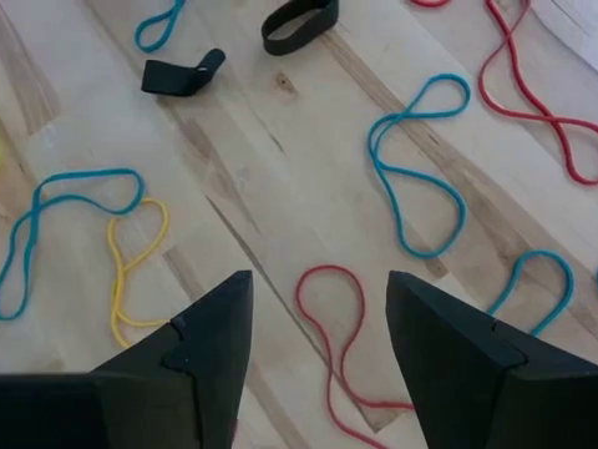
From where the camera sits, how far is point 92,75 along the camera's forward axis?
28.2 cm

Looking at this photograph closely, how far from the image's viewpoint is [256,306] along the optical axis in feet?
0.785

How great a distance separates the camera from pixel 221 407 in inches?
2.93

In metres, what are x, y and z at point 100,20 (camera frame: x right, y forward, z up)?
(-0.145, 0.290, 0.149)

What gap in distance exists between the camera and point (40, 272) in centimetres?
25.8

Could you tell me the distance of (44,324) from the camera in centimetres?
25.1

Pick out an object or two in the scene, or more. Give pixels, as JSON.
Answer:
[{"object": "red band", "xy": [327, 311]}]

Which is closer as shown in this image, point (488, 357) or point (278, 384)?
point (488, 357)

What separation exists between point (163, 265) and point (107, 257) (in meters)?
0.039

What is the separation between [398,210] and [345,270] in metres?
0.047

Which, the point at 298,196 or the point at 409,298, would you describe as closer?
the point at 409,298

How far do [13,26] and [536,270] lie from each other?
39.5cm

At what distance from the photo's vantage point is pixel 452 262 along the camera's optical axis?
0.232 metres

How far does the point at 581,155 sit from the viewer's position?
23.5 cm

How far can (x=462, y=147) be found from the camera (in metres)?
0.243

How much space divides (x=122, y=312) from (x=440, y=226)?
198mm

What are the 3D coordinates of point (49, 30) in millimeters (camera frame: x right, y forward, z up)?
(-185, 293, 144)

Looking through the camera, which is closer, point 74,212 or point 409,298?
point 409,298
